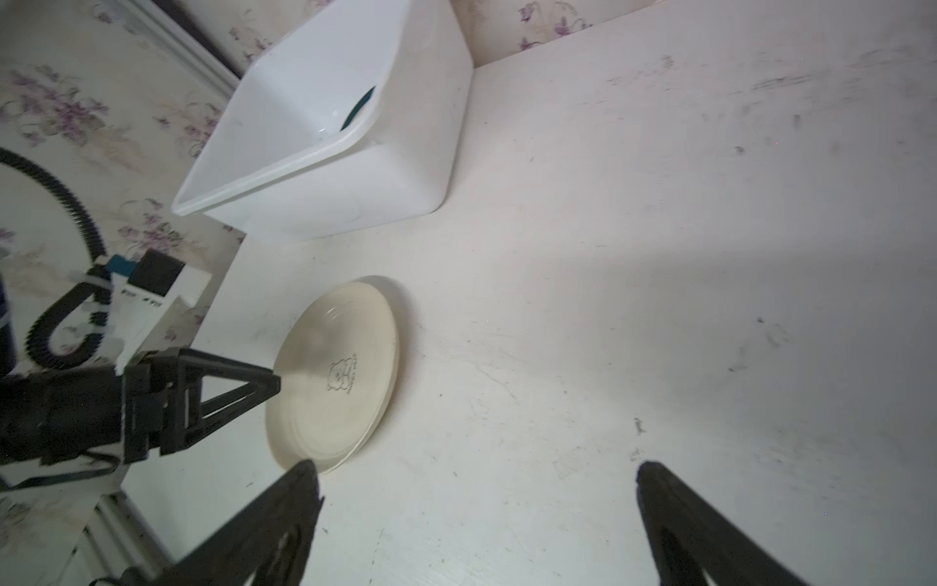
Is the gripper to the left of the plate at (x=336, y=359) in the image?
no
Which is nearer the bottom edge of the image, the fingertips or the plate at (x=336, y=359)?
the fingertips
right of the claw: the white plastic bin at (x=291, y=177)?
no
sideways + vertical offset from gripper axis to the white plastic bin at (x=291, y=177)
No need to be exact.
left by 21 centimeters, then up by 3 centimeters
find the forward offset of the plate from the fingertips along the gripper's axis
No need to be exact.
26 centimeters
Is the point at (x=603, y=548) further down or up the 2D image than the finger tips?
down
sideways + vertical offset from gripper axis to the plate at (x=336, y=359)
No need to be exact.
left by 17 centimeters, then down by 16 centimeters
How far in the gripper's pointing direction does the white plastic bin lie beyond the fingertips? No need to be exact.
32 centimeters
